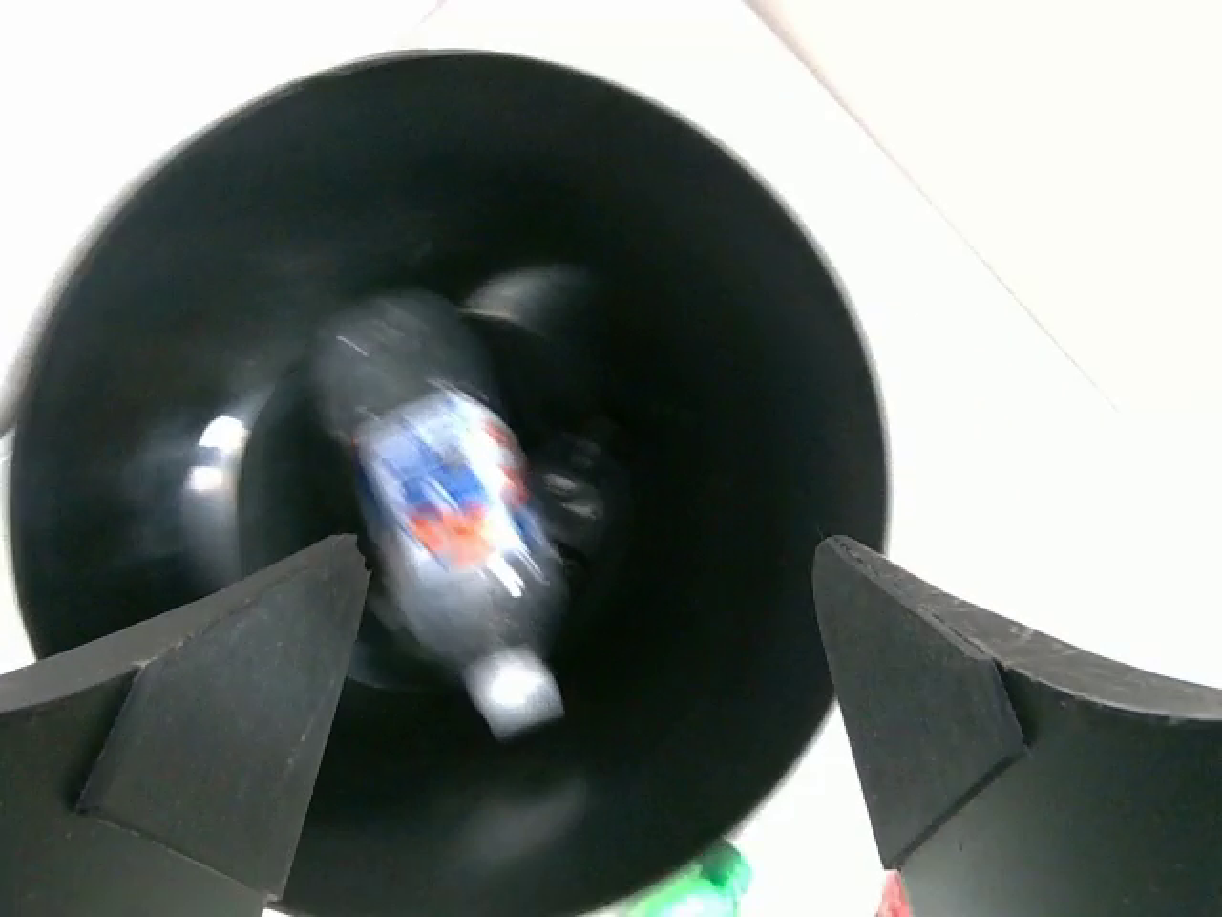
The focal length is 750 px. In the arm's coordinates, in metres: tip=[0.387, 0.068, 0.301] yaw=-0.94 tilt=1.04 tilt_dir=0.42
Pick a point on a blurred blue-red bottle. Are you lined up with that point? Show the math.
Blurred blue-red bottle: at (449, 516)
Going straight down, the gripper lands at: (475, 552)
Error right in the picture: about -0.009 m
Error up in the picture: about 0.014 m
Picture right, in the arm's axes = (cos(yaw), sin(yaw)) = (cos(-0.94), sin(-0.94)) = (0.590, -0.808)
Picture up, in the arm's axes = (-sin(yaw), cos(yaw)) = (0.808, 0.590)
Move = error right * picture right + error up * picture up = -0.009 * (0.590, -0.808) + 0.014 * (0.808, 0.590) = (0.006, 0.016) m
Goal = tip + move = (0.387, 0.068) + (0.006, 0.016) = (0.393, 0.084) m
Length of the move = sqrt(0.006^2 + 0.016^2) = 0.017 m
Lined up (within 0.02 m)? 0.017 < 0.02, so yes
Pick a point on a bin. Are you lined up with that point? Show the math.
Bin: at (764, 363)
Going straight down, the gripper lands at: (475, 552)
Error right in the picture: about 0.085 m
Error up in the picture: about 0.063 m
Picture right, in the arm's axes = (cos(yaw), sin(yaw)) = (cos(-0.94), sin(-0.94)) = (0.590, -0.808)
Picture up, in the arm's axes = (-sin(yaw), cos(yaw)) = (0.808, 0.590)
Move = error right * picture right + error up * picture up = 0.085 * (0.590, -0.808) + 0.063 * (0.808, 0.590) = (0.101, -0.032) m
Goal = tip + move = (0.387, 0.068) + (0.101, -0.032) = (0.488, 0.036) m
Length of the move = sqrt(0.101^2 + (-0.032)^2) = 0.106 m
Lined up (within 0.02 m)? 0.106 >= 0.02, so no
